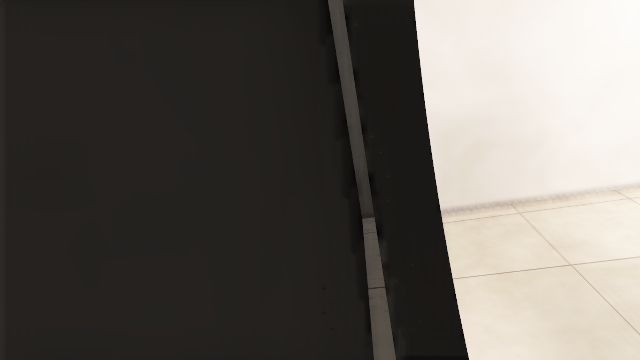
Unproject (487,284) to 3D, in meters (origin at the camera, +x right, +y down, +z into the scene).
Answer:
(0.558, 0.348, 1.421)

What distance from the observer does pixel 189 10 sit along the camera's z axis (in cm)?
16.1

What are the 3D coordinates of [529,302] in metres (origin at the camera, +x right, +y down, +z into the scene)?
(0.638, 0.373, 1.298)

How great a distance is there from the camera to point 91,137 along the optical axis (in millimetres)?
91

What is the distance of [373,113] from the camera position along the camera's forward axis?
0.087 m

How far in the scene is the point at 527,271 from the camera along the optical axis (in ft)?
4.761

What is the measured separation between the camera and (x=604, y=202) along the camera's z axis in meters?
1.826

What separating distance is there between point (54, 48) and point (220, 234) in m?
0.089

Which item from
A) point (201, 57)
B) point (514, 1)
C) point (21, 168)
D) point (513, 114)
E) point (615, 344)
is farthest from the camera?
point (513, 114)

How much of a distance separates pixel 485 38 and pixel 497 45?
5.9 cm

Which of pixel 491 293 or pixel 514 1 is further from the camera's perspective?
pixel 514 1

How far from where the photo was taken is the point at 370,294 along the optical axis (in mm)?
1484

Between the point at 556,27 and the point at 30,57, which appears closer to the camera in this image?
the point at 30,57

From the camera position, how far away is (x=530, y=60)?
5.810 ft

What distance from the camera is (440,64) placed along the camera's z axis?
1.797 meters

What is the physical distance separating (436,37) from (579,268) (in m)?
1.023

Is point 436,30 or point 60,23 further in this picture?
point 436,30

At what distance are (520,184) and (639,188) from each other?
20.02 inches

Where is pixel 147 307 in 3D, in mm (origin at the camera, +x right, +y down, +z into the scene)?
(-42, 31, 103)

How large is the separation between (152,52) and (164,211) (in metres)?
0.047

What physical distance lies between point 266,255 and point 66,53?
149mm

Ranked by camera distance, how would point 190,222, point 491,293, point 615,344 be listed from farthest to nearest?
point 491,293, point 615,344, point 190,222

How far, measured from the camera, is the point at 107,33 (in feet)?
0.339
